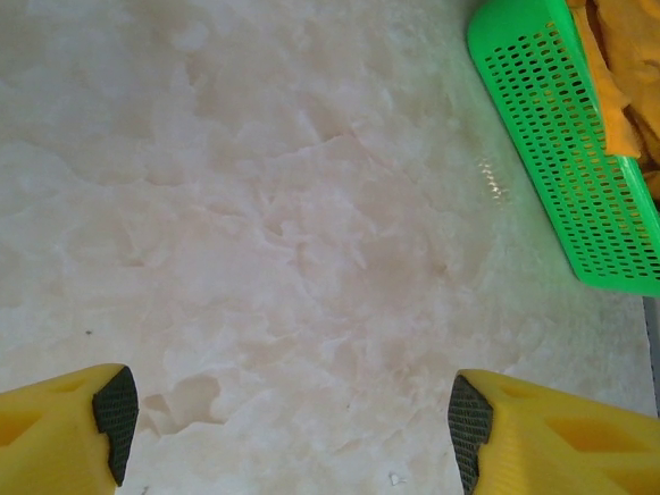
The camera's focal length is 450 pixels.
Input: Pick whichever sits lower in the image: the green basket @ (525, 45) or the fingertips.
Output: In the image, the fingertips appear lower than the green basket @ (525, 45).
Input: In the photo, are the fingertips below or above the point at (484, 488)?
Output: In the photo, the fingertips are above the point at (484, 488).
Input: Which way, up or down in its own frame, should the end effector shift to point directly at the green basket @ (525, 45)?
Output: Shift up.
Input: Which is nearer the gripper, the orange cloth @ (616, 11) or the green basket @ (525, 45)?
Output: Closest is the green basket.
